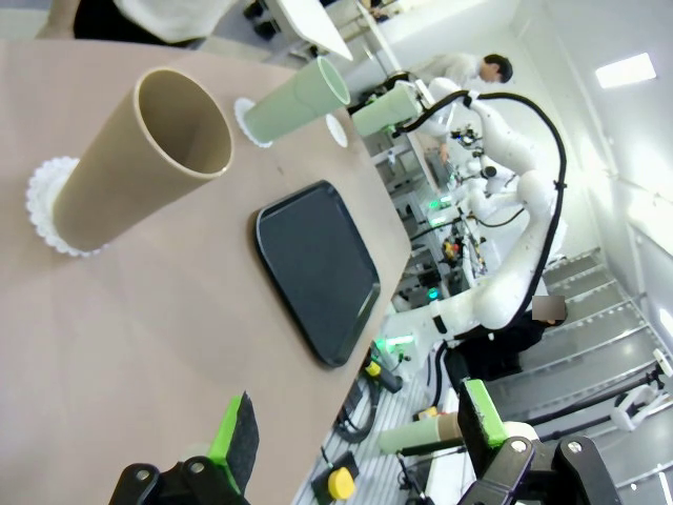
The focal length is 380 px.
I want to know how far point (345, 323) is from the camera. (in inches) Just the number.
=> 25.5
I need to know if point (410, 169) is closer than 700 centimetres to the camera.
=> Yes
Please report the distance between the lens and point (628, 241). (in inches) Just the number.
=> 128.4
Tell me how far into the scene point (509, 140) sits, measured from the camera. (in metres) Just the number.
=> 0.947
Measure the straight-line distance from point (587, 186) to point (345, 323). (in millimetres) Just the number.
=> 4629
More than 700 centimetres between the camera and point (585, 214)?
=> No
